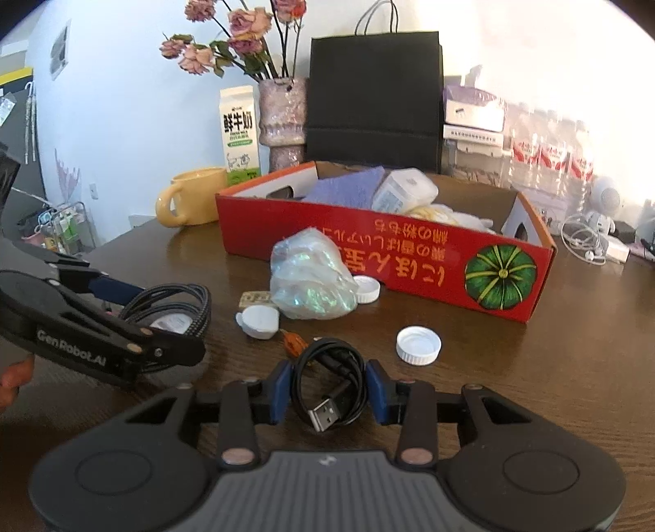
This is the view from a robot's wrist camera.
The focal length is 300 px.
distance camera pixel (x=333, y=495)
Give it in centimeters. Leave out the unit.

4.5

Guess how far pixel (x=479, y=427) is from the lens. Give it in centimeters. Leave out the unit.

6.3

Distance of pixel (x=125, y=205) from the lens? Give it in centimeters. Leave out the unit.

110.4

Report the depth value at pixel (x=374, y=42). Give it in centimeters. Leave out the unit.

39.9

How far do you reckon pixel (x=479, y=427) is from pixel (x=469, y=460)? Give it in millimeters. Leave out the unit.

15

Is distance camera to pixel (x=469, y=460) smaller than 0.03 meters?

Nope

